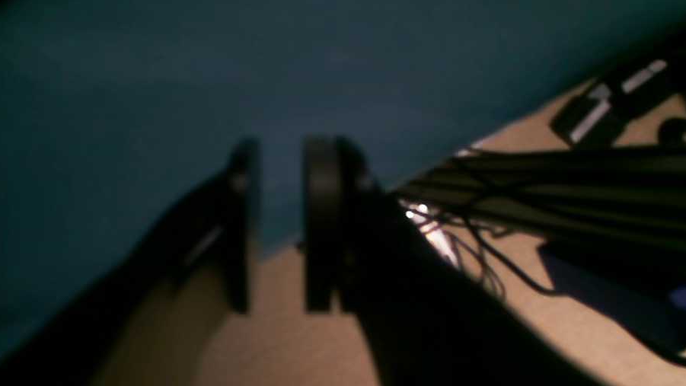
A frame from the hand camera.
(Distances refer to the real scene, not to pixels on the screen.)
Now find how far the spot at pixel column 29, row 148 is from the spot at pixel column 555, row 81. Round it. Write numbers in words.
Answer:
nineteen centimetres
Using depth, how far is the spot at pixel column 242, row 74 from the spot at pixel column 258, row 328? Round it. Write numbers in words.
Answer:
eighty-four centimetres
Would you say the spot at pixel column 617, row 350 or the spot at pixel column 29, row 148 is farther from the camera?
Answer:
the spot at pixel column 617, row 350
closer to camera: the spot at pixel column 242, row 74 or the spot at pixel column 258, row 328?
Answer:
the spot at pixel column 242, row 74
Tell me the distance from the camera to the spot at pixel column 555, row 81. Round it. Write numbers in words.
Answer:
sixteen centimetres
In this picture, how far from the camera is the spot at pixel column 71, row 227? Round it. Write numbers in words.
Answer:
fourteen centimetres
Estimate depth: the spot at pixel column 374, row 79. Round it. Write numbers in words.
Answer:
fifteen centimetres
